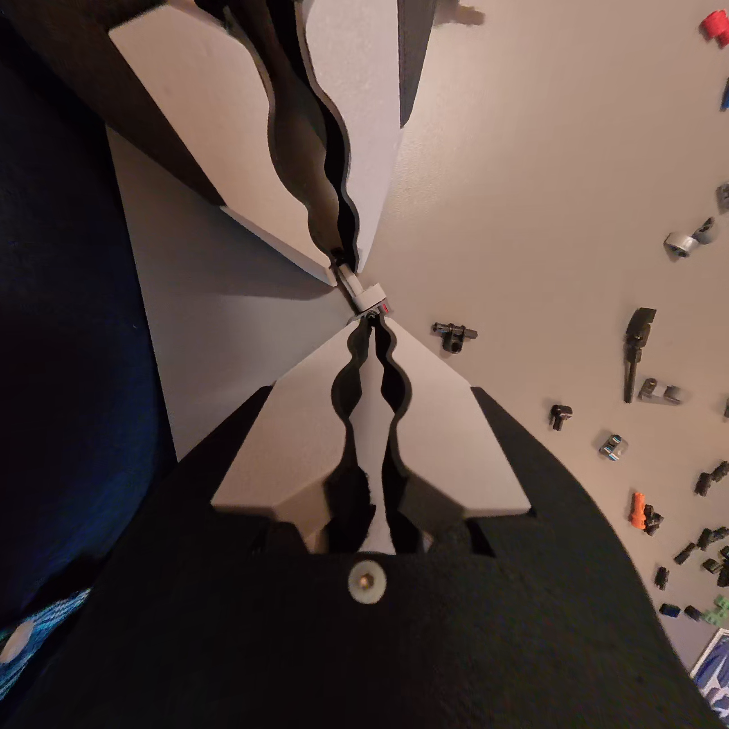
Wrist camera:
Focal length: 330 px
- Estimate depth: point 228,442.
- 7.8 cm
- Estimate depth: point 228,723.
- 3.9 cm
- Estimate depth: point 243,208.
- 10.1 cm
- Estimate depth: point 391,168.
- 11.1 cm
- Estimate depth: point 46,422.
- 12.3 cm
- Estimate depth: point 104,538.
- 15.5 cm
